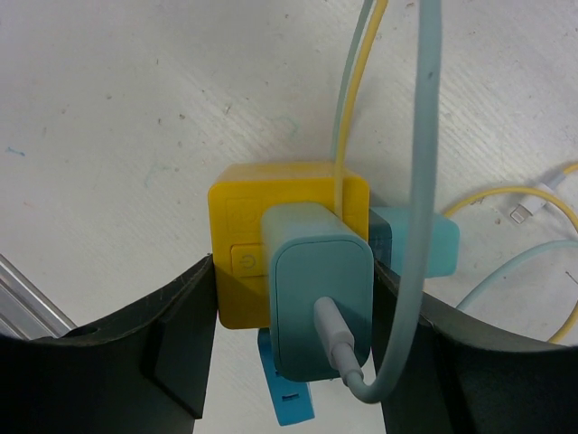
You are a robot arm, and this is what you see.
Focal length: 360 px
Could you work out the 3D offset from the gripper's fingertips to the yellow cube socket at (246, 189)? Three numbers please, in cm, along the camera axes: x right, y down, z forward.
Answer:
(-1.7, -3.0, -2.2)
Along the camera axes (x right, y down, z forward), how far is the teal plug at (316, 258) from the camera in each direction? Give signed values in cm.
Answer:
(0.6, 1.0, 10.3)
